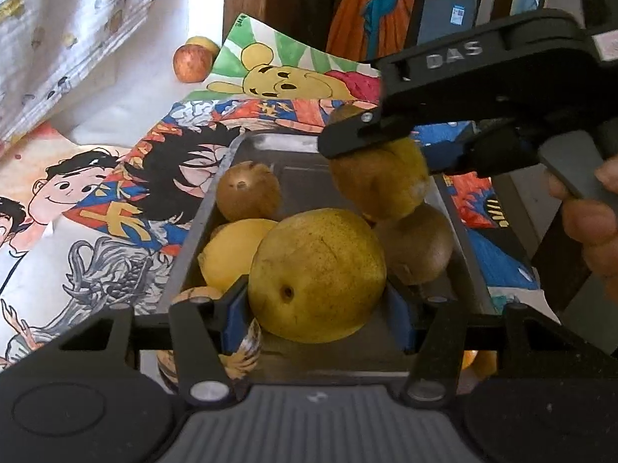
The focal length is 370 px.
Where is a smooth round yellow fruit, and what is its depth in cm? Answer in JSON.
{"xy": [319, 274], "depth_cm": 11.7}
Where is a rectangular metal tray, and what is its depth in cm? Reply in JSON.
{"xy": [369, 353], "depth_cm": 20.1}
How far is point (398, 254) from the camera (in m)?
0.227
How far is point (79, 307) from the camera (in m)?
0.187
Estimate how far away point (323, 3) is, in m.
0.828
